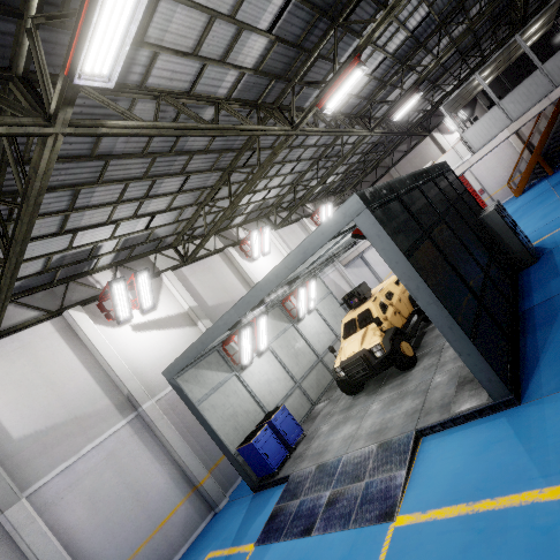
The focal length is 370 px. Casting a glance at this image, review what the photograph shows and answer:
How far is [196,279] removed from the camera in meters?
16.4

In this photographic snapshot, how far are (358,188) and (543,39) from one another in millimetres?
16094

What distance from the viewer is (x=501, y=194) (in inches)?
1135

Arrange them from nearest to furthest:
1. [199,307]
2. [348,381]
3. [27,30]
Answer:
[27,30] → [348,381] → [199,307]

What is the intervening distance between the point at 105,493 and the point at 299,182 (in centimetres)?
1683

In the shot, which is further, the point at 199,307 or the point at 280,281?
the point at 199,307

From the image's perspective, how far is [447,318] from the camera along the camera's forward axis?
610 centimetres

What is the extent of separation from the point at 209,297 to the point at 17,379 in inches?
294

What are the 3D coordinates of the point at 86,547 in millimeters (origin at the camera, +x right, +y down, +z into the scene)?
(-4855, 6790, 9157)

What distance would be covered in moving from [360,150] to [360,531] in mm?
23129

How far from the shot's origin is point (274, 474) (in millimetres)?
10246

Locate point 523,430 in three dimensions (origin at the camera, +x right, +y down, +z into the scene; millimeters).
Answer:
(3729, 2305, 5322)

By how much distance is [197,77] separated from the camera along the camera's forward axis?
29.0ft

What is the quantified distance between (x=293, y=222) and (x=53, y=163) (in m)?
18.4

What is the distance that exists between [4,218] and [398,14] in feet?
42.7

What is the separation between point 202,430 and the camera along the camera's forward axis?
12.7 m

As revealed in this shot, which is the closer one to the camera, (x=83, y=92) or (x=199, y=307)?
(x=83, y=92)

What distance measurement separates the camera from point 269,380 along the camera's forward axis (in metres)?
13.0

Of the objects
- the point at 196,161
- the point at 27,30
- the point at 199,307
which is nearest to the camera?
the point at 27,30

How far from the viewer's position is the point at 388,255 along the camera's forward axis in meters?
6.31

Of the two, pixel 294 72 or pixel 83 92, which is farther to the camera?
pixel 294 72

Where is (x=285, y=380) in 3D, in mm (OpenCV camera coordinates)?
(221, 3780, 13491)

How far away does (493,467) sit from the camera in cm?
508
